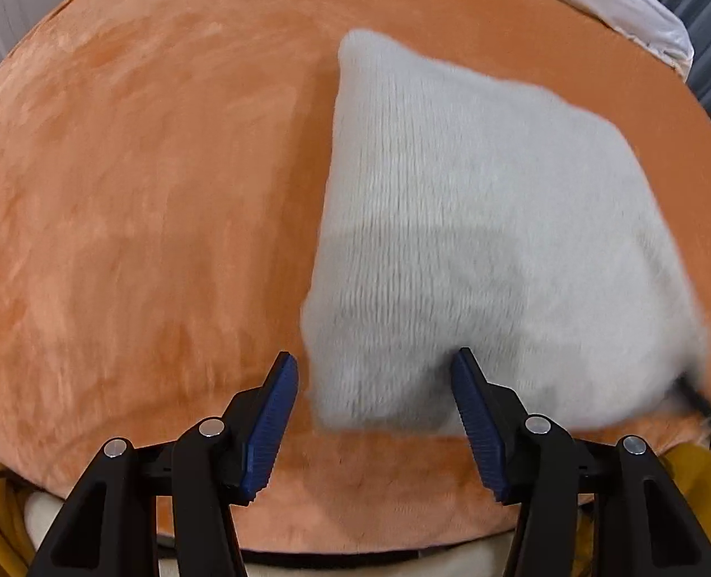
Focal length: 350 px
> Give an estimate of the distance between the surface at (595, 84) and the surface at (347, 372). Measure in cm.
53.2 centimetres
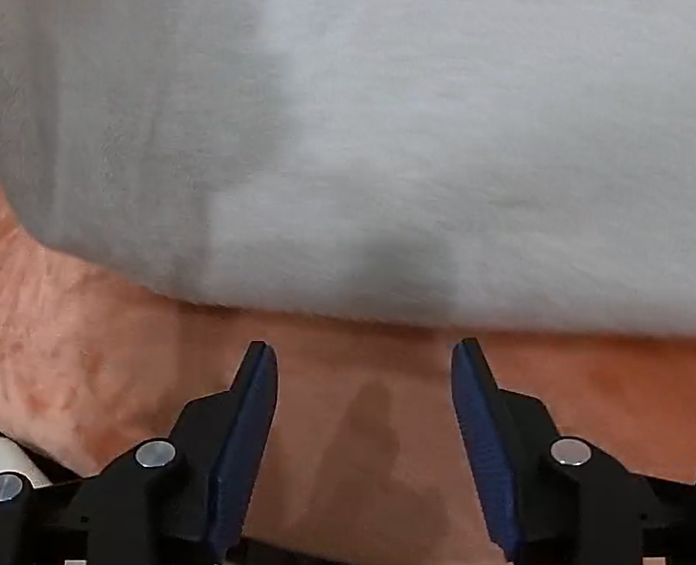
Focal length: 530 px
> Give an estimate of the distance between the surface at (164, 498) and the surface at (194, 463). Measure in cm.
0.9 centimetres
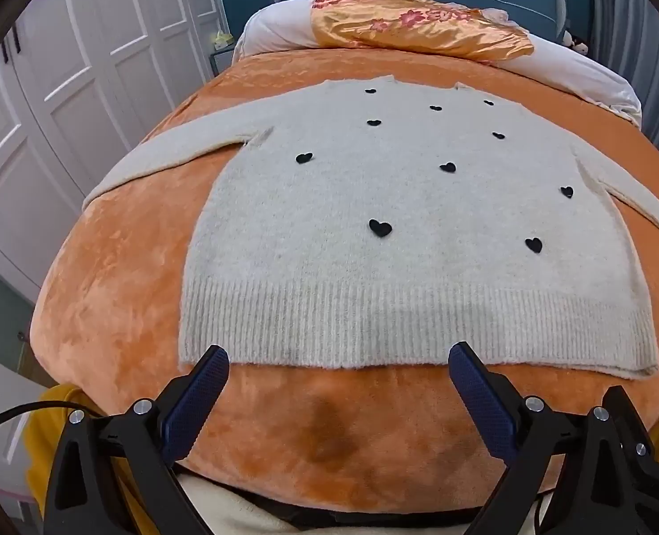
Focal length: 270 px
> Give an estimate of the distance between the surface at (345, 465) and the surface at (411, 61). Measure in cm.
84.5 centimetres
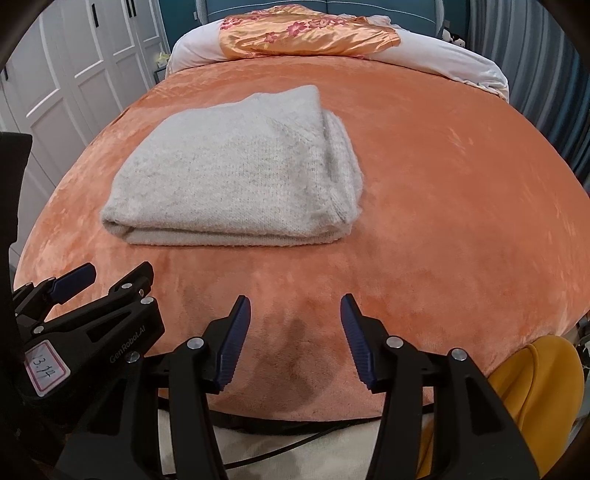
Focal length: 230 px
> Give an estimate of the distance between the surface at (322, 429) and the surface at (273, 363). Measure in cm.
6.5 centimetres
